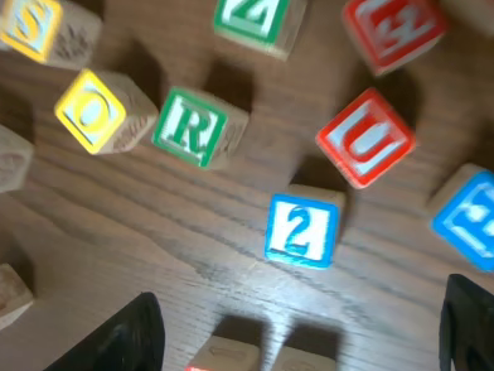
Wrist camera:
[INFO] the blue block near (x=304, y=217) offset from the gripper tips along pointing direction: 7.8 centimeters.
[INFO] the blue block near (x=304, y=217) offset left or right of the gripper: Right: 0.5 centimeters.
